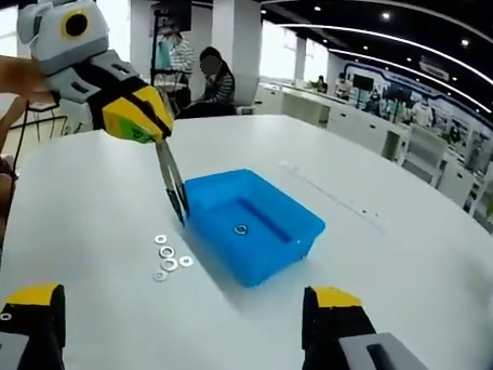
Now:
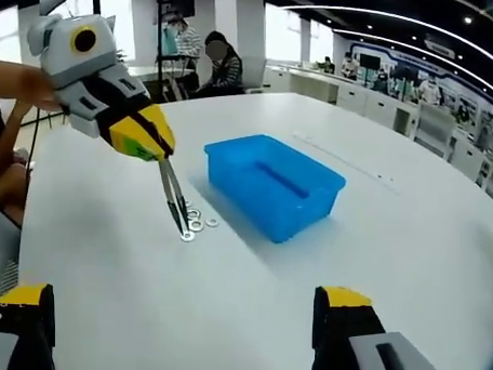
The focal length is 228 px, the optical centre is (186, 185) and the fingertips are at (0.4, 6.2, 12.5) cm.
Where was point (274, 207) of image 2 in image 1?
[249, 249]
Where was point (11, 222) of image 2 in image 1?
out of view
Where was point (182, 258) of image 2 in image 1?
[154, 297]
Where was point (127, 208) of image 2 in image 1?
[108, 231]
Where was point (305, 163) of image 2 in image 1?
[286, 204]
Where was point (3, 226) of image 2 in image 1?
out of view
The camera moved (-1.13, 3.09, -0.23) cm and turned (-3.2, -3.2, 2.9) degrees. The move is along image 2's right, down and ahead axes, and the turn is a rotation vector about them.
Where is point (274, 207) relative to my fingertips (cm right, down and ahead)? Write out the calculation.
Same point in image 1: (249, 249)
Lens distortion: too large to triangulate
Depth by eye ≈ 21.6 cm
Right of the camera ≈ 8.8 cm
Down from the camera ≈ 2.1 cm
From the fingertips = (right, down, depth) - fingertips = (8.8, 2.1, 21.6) - (0.4, 6.2, 12.5) = (8.4, -4.1, 9.1) cm
Is that point where the fingertips would close? no
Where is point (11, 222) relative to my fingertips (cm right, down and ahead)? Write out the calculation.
Same point in image 1: out of view, so can't triangulate
Depth by eye ≈ 24.1 cm
Right of the camera ≈ -23.8 cm
Down from the camera ≈ 4.9 cm
From the fingertips = (right, down, depth) - fingertips = (-23.8, 4.9, 24.1) - (0.4, 6.2, 12.5) = (-24.2, -1.3, 11.6) cm
Is that point where the fingertips would close? no
